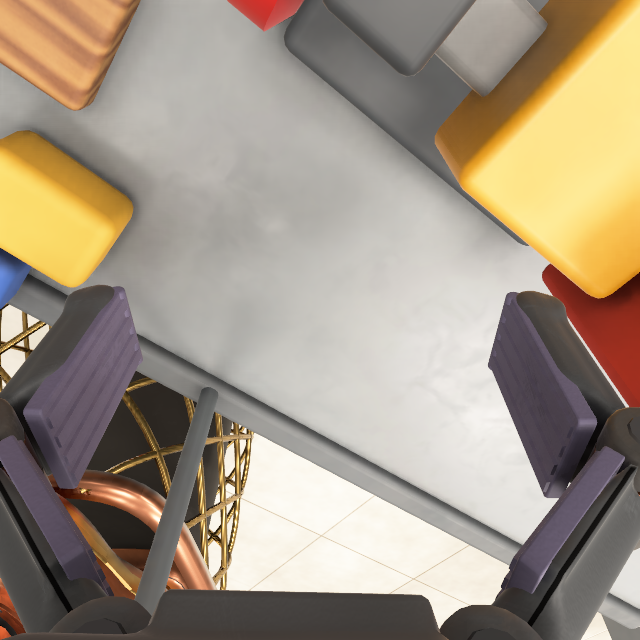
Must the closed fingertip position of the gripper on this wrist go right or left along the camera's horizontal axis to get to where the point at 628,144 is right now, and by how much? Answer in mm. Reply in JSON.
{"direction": "right", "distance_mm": 98}

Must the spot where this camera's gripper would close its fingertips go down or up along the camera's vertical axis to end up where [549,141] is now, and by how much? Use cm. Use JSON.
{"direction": "up", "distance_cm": 5.7}

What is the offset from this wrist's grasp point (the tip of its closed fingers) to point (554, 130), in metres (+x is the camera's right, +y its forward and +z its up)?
(0.074, 0.021, 0.060)

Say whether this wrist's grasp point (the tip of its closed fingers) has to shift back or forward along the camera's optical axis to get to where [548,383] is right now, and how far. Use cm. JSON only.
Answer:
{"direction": "back", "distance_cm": 3.2}

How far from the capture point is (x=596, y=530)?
76 mm

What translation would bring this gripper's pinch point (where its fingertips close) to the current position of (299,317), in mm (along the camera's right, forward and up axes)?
(-14, 249, 3)

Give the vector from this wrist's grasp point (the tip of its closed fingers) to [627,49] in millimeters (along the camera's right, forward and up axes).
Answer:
(89, 8, 78)

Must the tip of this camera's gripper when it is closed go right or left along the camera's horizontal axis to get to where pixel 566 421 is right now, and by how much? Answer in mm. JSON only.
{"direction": "right", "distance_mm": 48}

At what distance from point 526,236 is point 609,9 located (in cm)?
6.9

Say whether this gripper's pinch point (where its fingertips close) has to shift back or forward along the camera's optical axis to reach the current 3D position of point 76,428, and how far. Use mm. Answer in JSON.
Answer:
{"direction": "back", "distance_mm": 29}

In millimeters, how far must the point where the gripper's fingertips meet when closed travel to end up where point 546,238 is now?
95

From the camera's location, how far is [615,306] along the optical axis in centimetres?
19.9

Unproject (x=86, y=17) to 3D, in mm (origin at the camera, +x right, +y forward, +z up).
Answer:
(-120, 260, 155)

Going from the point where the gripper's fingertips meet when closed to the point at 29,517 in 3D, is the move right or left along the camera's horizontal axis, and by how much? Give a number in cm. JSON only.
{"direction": "left", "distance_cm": 4.3}

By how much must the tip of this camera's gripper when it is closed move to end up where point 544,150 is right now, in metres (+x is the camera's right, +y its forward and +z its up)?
(0.073, 0.024, 0.055)

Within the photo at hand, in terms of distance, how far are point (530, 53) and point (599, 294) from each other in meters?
0.09

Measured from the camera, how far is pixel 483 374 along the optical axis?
41.3 cm

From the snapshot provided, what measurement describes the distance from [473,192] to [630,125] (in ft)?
0.16

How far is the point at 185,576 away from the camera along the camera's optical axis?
59.5 cm

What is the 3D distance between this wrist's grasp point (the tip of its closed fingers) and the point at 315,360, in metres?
0.27
